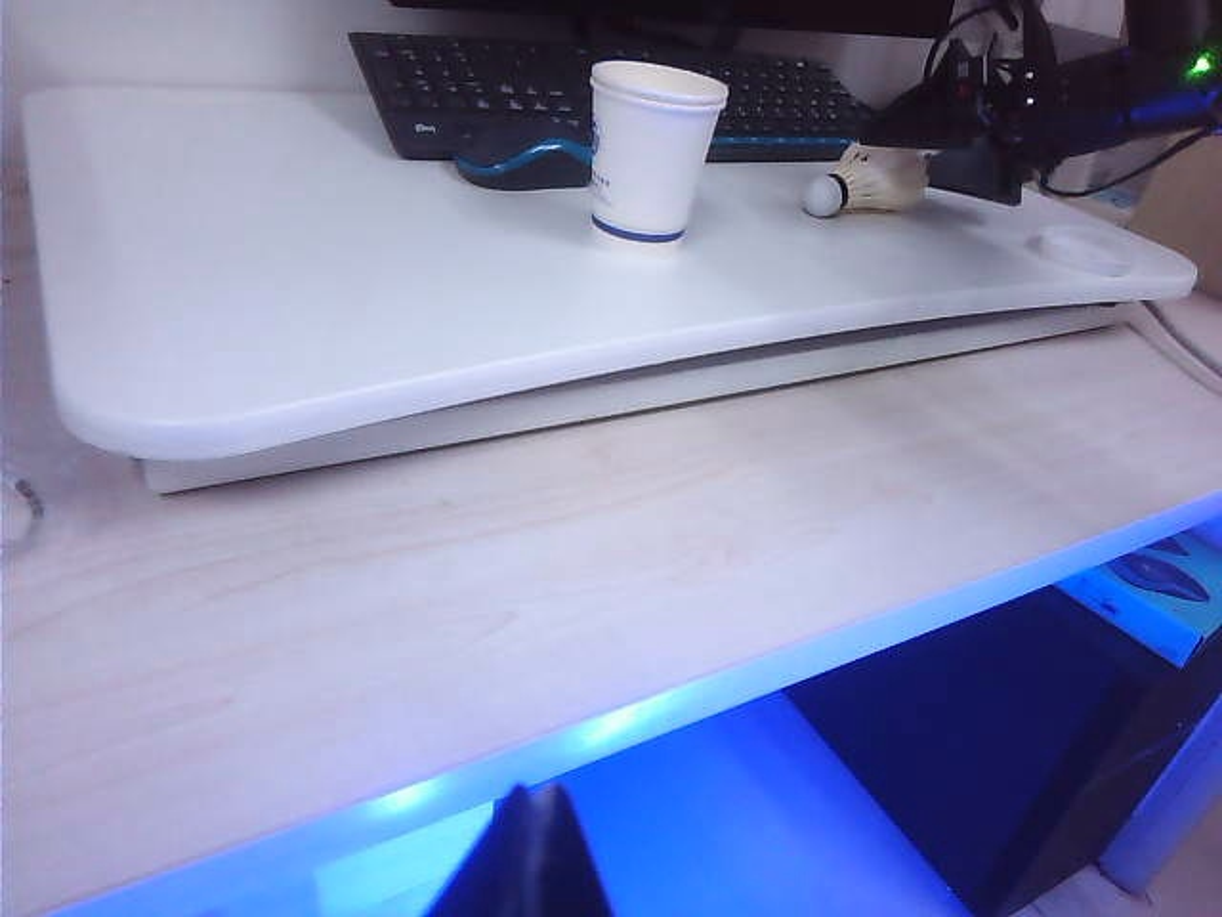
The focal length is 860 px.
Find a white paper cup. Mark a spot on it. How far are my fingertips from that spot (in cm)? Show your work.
Where the fingertips would meet: at (542, 808), depth: about 9.5 cm
White paper cup: at (655, 113), depth: about 44.8 cm
Forward = object depth - fingertip depth = 44.8 - 9.5 = 35.3 cm
Right of the fingertips: about 2.4 cm
Down from the fingertips: about -21.7 cm
Total distance = sqrt(forward^2 + right^2 + down^2) = sqrt(35.3^2 + 2.4^2 + (-21.7)^2) = 41.5 cm
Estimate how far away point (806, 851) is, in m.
1.028
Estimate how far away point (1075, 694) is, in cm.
89.8
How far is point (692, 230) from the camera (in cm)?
54.4
